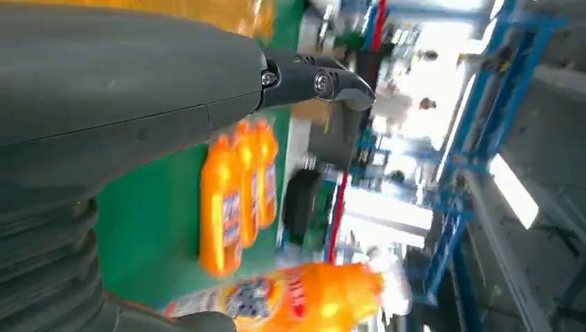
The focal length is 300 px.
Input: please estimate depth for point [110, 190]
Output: I'd say 35.0 centimetres.
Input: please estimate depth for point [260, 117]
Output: I'd say 66.0 centimetres.
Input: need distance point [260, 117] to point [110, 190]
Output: roughly 36.7 centimetres
